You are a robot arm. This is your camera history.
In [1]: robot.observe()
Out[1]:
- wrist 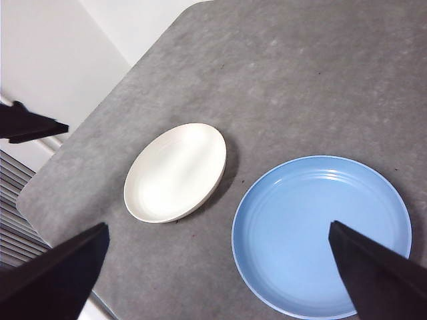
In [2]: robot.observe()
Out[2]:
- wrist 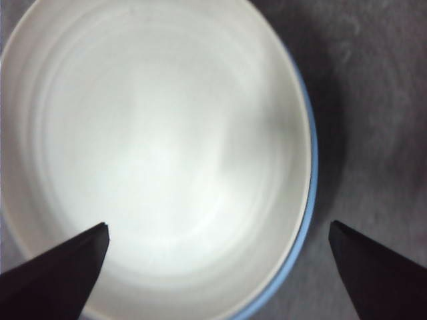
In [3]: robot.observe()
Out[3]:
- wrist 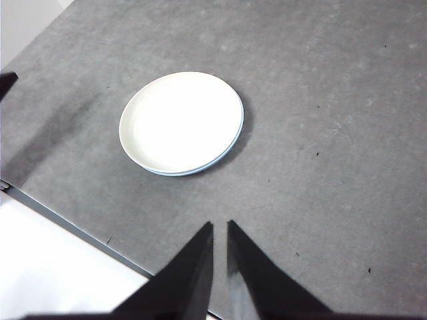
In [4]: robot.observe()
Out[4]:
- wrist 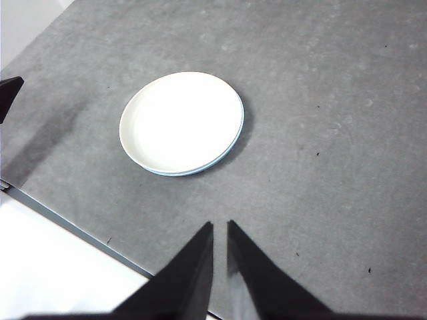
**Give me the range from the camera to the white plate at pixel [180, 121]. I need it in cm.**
It's 51.1cm away.

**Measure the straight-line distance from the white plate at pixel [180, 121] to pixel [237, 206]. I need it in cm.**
18.2cm

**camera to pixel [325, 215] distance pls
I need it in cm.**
39.2cm.

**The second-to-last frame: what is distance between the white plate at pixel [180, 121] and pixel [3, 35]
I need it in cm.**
54.3cm or so.

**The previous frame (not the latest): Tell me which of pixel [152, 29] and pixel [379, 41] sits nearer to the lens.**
Pixel [379, 41] sits closer.

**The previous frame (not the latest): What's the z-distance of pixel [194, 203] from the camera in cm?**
About 44.1cm from the camera.

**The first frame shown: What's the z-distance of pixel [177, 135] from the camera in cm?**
57.1cm, roughly.

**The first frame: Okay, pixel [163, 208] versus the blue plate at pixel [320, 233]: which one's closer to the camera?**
That's the blue plate at pixel [320, 233].

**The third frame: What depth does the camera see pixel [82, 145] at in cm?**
That's 54.7cm.

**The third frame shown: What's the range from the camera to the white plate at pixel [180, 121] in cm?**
It's 51.0cm away.

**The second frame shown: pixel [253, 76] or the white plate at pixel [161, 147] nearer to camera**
Closer: pixel [253, 76]

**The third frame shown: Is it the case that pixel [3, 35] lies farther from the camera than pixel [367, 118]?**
Yes.

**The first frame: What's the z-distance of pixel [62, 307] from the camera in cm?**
Close to 9.3cm.

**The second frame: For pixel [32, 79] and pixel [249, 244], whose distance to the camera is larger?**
Pixel [32, 79] is further away.

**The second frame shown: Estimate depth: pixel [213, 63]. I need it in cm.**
Somewhere near 17.6cm.

